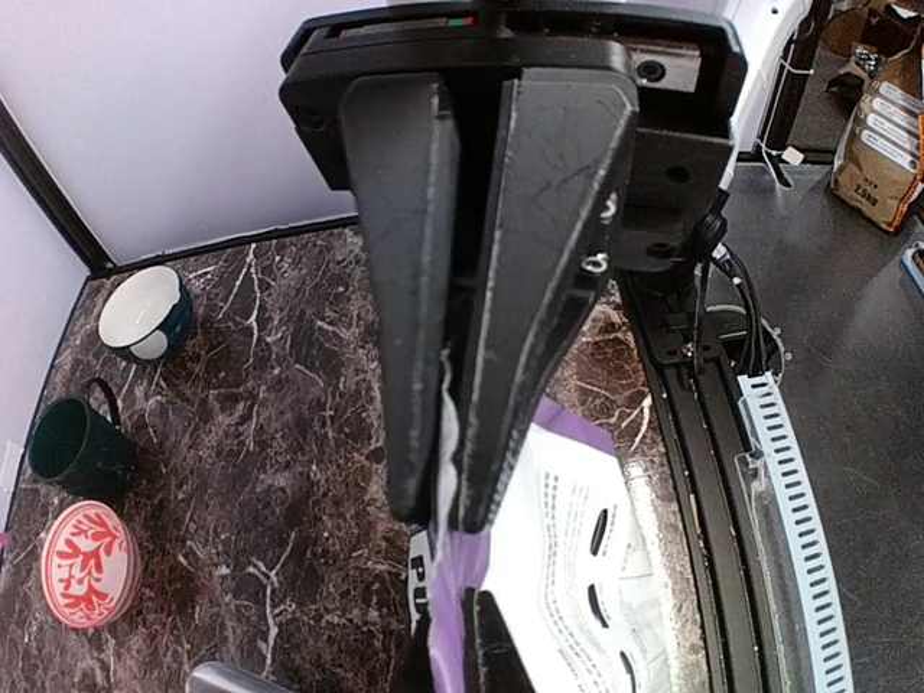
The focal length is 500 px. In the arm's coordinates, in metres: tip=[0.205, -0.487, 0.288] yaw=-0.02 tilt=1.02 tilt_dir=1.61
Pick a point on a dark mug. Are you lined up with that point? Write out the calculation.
Dark mug: at (81, 454)
Going straight down, the gripper lands at: (496, 636)
Gap right in the picture ≈ -0.346 m
Gap up in the picture ≈ 0.112 m
Picture right, in the arm's axes = (cos(yaw), sin(yaw)) = (cos(-0.02), sin(-0.02)) = (1.000, -0.020)
Picture up, in the arm's axes = (-sin(yaw), cos(yaw)) = (0.020, 1.000)
Move = gap right * picture right + gap up * picture up = -0.346 * (1.000, -0.020) + 0.112 * (0.020, 1.000) = (-0.344, 0.119) m
Goal = tip + move = (0.205, -0.487) + (-0.344, 0.119) = (-0.139, -0.368) m
Length of the move = sqrt((-0.344)^2 + 0.119^2) = 0.364 m
Lined up (within 0.02 m)? 0.364 >= 0.02, so no
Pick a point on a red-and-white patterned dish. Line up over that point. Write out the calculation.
Red-and-white patterned dish: at (91, 563)
Going straight down, the gripper lands at: (496, 636)
Gap right in the picture ≈ -0.368 m
Gap up in the picture ≈ 0.026 m
Picture right, in the arm's axes = (cos(yaw), sin(yaw)) = (cos(-0.02), sin(-0.02)) = (1.000, -0.020)
Picture up, in the arm's axes = (-sin(yaw), cos(yaw)) = (0.020, 1.000)
Move = gap right * picture right + gap up * picture up = -0.368 * (1.000, -0.020) + 0.026 * (0.020, 1.000) = (-0.367, 0.033) m
Goal = tip + move = (0.205, -0.487) + (-0.367, 0.033) = (-0.162, -0.454) m
Length of the move = sqrt((-0.367)^2 + 0.033^2) = 0.368 m
Lined up to begin with (within 0.02 m)? 0.368 >= 0.02, so no
